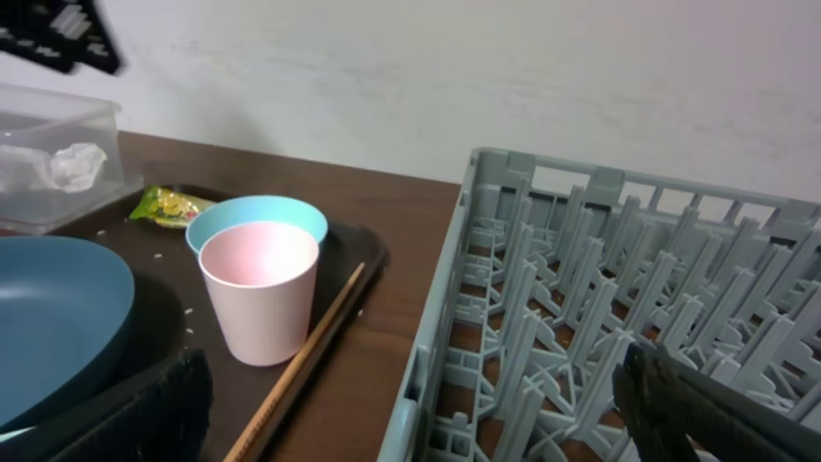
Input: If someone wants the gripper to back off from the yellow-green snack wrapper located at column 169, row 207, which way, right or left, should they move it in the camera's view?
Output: Right.
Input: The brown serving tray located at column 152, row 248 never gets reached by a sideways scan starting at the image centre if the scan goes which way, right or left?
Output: Right.
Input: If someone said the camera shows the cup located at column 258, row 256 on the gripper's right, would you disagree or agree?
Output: Disagree.
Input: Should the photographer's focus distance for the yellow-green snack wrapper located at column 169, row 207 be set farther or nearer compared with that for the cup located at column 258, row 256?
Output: Farther.
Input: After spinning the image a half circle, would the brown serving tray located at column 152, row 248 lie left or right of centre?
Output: Right.
